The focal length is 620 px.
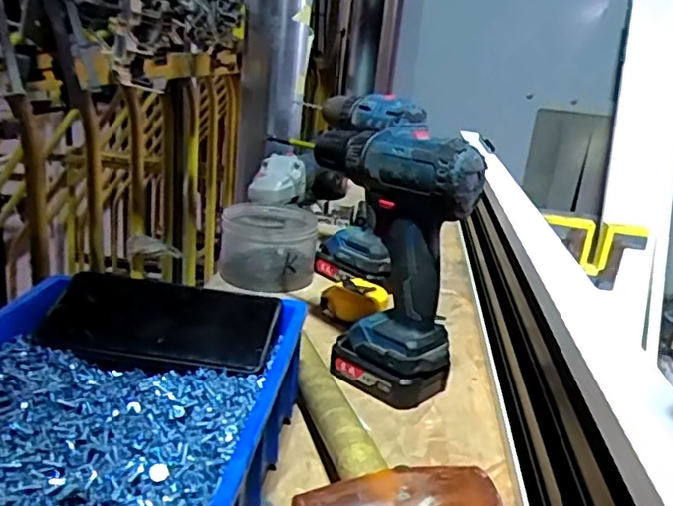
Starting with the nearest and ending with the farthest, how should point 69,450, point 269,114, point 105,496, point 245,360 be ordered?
point 105,496
point 69,450
point 245,360
point 269,114

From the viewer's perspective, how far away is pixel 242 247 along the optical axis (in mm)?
802

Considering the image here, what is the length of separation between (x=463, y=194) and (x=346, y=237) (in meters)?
0.309

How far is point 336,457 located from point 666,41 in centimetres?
187.3

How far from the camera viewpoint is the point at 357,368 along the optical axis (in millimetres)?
529

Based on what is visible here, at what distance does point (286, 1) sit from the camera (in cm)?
105.2

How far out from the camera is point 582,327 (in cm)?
197.2

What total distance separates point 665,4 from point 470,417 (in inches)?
69.39

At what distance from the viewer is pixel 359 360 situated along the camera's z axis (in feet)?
1.736

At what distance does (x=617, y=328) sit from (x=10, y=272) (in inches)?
85.08

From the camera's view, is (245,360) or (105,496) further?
(245,360)

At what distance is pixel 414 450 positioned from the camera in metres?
0.460

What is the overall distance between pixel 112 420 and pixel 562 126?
1951mm

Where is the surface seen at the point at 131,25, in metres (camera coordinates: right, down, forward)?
(-0.275, -0.305, 0.837)

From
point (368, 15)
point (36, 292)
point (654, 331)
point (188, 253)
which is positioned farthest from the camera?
point (368, 15)

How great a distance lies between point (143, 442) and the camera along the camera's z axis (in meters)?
0.339

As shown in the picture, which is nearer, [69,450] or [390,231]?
[69,450]

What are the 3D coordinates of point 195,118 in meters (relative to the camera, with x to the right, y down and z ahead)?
(-0.303, -0.290, 1.339)

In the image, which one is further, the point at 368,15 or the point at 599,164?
the point at 368,15

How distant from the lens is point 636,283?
6.218 ft

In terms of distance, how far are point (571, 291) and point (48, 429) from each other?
1900 millimetres

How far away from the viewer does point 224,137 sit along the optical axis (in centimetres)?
157.3

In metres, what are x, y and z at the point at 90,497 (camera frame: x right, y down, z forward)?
(-0.114, 0.113, 0.288)
